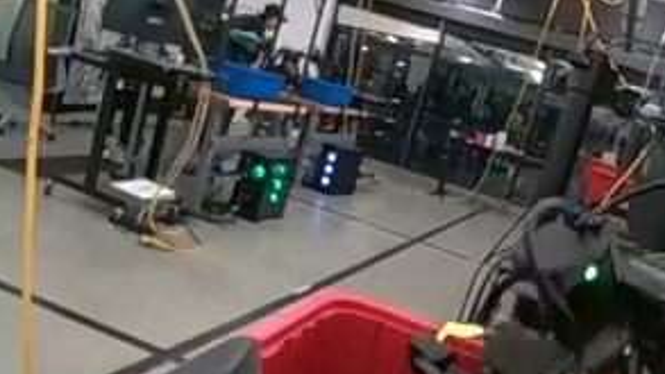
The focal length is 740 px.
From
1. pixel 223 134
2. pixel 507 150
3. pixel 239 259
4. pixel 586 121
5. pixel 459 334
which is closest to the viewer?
pixel 459 334

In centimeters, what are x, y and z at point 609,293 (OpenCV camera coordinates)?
(20.2, 7.7, 51.4)

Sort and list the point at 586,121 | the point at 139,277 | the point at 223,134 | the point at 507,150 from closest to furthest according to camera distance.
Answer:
the point at 586,121
the point at 139,277
the point at 223,134
the point at 507,150

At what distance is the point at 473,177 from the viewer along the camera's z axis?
233.67 inches

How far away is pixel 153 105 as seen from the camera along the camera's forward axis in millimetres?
4470

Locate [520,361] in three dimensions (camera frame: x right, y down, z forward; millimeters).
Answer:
(125, 116, 470)

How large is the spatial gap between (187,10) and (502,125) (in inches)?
103.83

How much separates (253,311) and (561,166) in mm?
2345

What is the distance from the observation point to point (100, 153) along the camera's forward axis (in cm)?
431.4

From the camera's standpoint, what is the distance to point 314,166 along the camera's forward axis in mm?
5988

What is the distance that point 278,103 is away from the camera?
4996mm

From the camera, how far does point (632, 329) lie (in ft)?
1.753

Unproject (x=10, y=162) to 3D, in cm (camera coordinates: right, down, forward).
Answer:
(-195.9, -14.5, 476.8)

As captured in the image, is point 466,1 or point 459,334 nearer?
point 459,334

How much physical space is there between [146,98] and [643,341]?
4.192 meters

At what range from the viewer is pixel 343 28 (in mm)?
5869

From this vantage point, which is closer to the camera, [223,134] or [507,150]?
[223,134]

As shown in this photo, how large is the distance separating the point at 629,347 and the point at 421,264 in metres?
4.238

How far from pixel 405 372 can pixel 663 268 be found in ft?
0.770

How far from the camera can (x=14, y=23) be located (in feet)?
17.718

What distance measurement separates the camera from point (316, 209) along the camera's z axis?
5.481 m

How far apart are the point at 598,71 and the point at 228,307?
2449 millimetres
